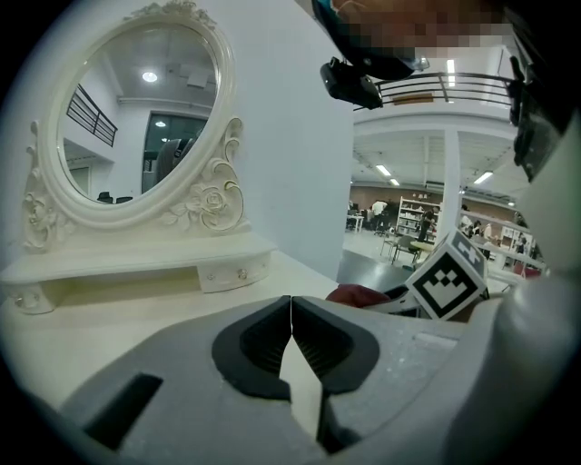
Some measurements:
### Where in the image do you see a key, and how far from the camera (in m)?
I can't answer that: there isn't a key in the photo.

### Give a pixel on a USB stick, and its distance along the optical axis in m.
I can't answer that: there isn't a USB stick in the photo.

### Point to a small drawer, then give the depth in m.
(227, 271), 0.261 m

